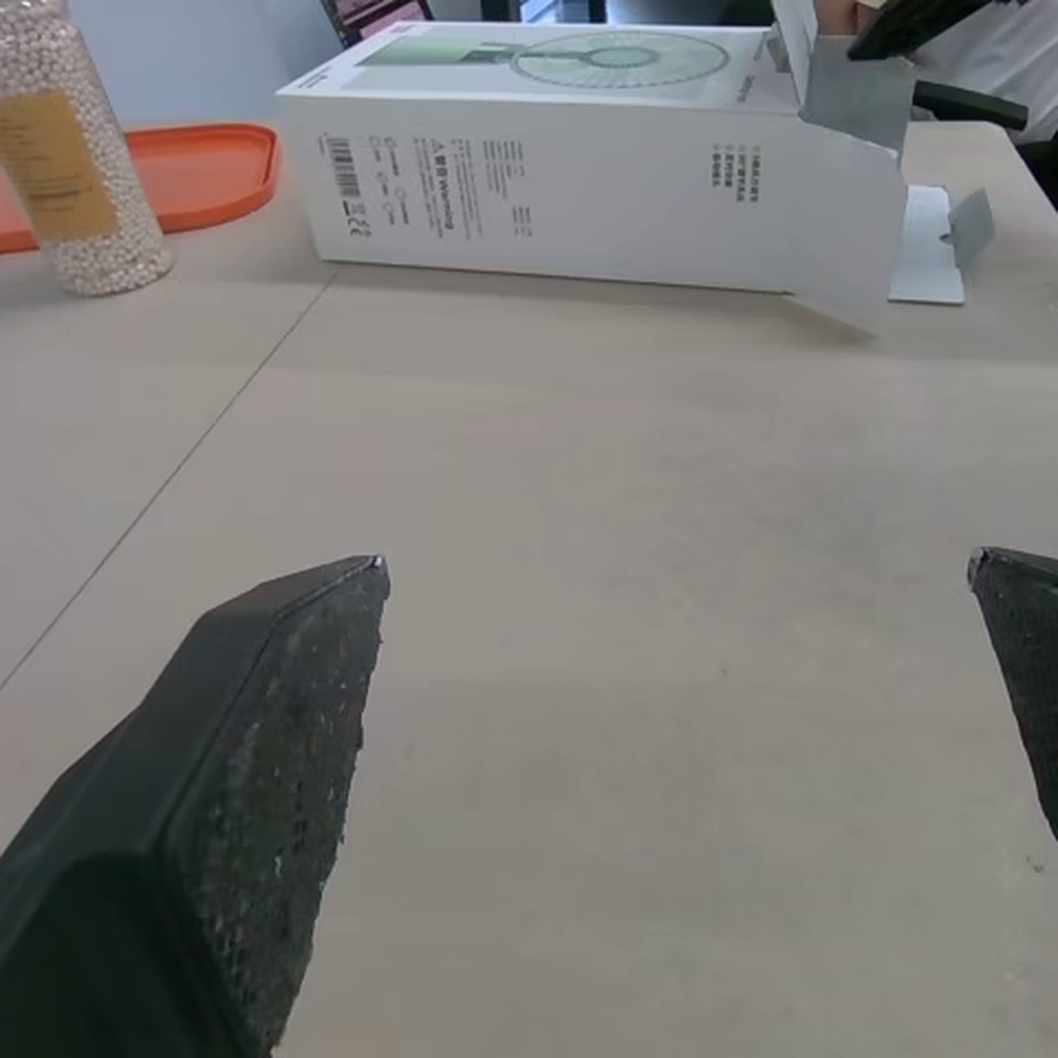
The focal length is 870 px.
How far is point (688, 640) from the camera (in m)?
0.255
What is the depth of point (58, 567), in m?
0.288
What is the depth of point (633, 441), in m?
0.334
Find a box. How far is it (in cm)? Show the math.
Pixel: (591, 153)
Endpoints: (280, 94), (899, 172)
Size in the image = sqrt((899 - 280)^2 + (172 - 94)^2) = 624 px
Physical size: about 29.1 cm
Distance from the camera = focal length * physical size / size in the image = 870 * 29.1 / 624 = 40.6 cm
